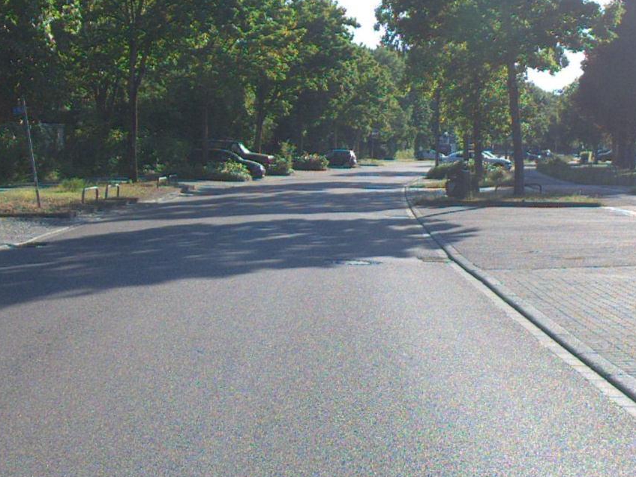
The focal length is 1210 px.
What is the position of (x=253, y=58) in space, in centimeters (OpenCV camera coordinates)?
(-314, -846, 5932)

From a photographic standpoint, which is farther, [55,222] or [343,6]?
[343,6]

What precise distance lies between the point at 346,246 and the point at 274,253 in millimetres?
2053

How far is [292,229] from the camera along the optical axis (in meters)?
24.8

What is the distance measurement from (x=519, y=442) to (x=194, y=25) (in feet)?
137

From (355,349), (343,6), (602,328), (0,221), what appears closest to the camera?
(355,349)

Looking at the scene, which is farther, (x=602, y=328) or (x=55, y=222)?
(x=55, y=222)

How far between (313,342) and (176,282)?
4648mm

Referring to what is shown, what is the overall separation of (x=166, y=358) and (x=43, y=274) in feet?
24.0

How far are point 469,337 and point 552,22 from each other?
24.8 metres

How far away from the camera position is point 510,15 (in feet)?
118

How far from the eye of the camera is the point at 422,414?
7223mm

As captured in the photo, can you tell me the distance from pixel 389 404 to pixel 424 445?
3.39 ft

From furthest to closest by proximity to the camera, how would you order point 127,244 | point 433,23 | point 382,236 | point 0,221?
point 433,23 → point 0,221 → point 382,236 → point 127,244

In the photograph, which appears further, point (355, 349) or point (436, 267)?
point (436, 267)

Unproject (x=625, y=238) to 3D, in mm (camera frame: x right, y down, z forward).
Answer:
(5328, 4, 20883)

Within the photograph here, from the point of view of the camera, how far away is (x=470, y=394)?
310 inches

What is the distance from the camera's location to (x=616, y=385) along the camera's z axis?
8245mm

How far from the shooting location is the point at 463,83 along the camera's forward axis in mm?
50030

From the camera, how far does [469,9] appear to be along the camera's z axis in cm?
3347

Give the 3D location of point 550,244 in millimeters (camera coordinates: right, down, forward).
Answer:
(3822, 95, 19900)

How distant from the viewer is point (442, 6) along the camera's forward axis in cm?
3375

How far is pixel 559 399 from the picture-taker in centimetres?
772
